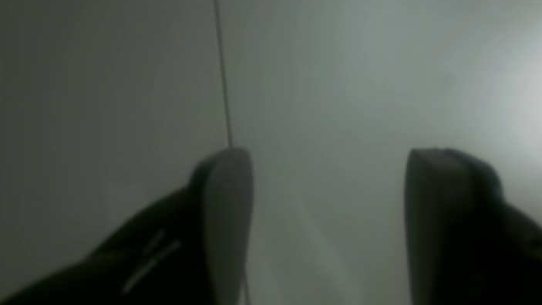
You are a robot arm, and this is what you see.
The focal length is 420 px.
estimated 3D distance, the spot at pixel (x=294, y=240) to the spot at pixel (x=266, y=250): 12mm.
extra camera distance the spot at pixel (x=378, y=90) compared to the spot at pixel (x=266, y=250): 26mm.
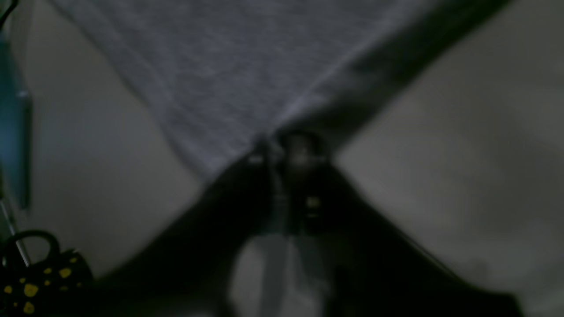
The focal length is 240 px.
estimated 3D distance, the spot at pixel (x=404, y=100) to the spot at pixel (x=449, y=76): 13mm.
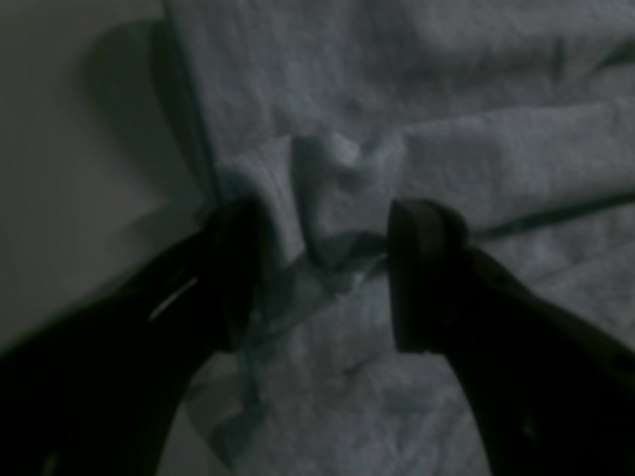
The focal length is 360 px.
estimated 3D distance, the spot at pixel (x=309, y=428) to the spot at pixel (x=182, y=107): 119mm.
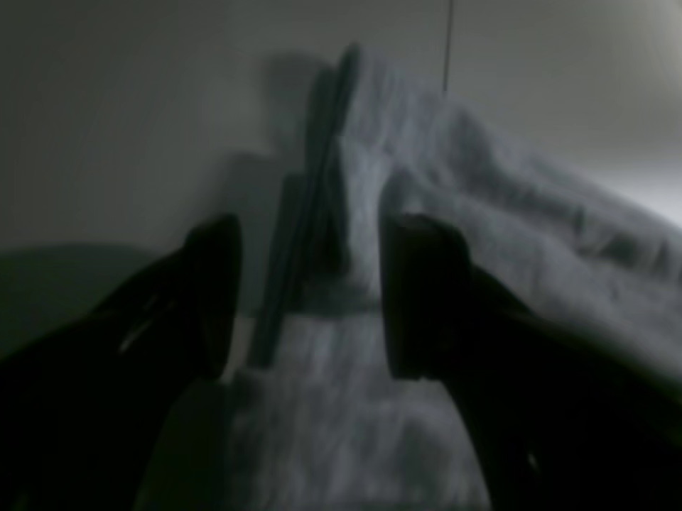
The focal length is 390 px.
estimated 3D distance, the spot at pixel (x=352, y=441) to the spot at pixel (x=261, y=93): 130mm.
